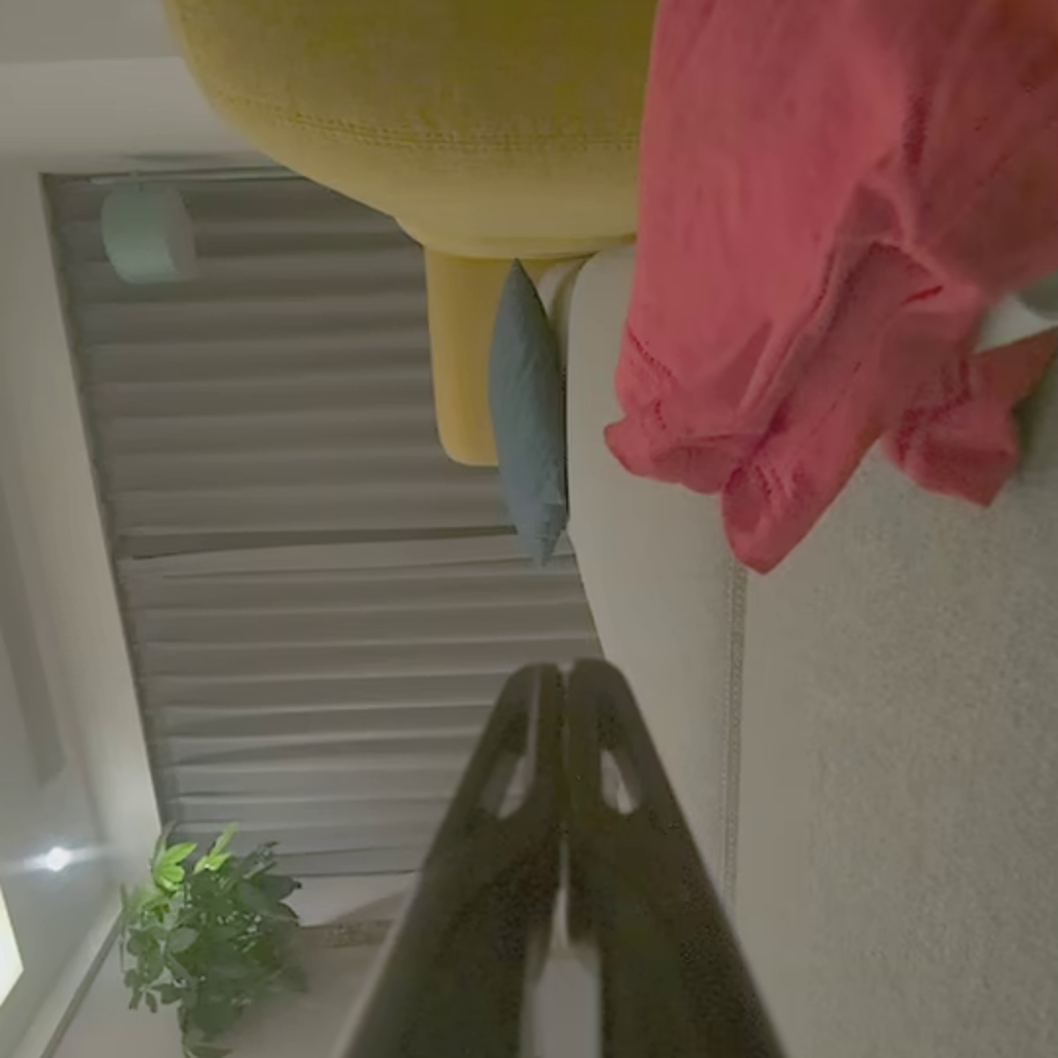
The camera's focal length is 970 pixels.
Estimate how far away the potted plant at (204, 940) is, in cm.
346.9
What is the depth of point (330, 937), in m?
3.89
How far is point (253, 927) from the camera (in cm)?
366.3
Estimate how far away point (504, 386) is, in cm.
191.8
